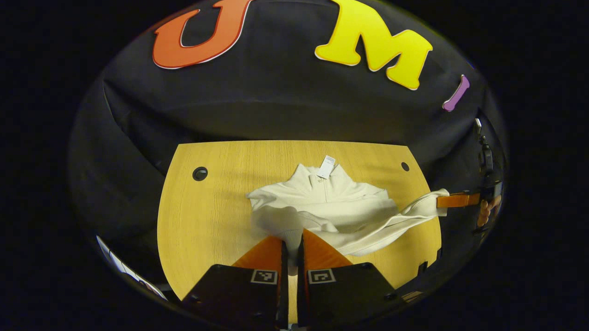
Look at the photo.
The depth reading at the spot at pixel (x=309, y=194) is 343mm.
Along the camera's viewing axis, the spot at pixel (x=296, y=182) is 355mm out.
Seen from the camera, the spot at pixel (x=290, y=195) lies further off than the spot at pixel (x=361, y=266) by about 276mm.
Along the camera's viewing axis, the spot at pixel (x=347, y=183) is 367mm out.
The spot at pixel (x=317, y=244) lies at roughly 100mm from the camera.
